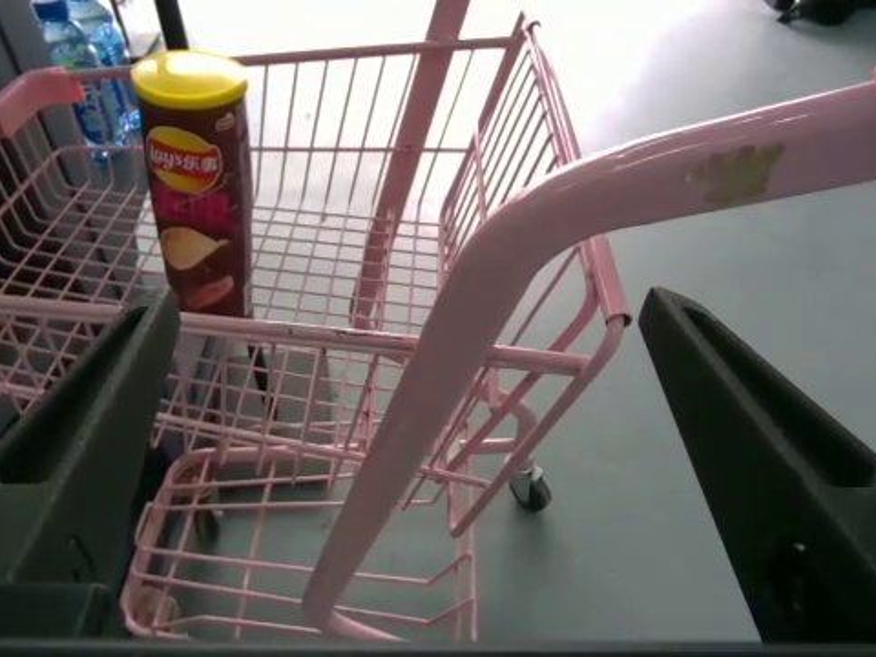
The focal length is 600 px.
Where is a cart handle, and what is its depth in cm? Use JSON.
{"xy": [844, 137], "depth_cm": 15.7}
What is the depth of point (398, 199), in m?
0.632
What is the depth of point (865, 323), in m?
1.209
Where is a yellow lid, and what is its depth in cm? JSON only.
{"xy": [183, 79], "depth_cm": 34.4}
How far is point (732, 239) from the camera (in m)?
1.384
